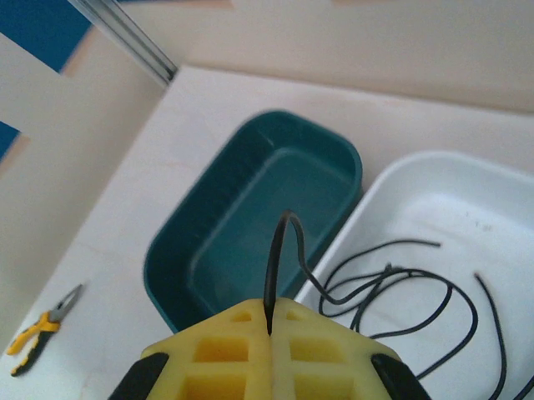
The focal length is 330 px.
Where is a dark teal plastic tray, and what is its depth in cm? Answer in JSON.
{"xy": [282, 162], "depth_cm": 40.2}
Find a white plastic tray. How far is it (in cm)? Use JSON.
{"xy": [470, 204], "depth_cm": 28.7}
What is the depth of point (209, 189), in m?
0.379
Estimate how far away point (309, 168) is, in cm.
38.2
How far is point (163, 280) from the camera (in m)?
0.367
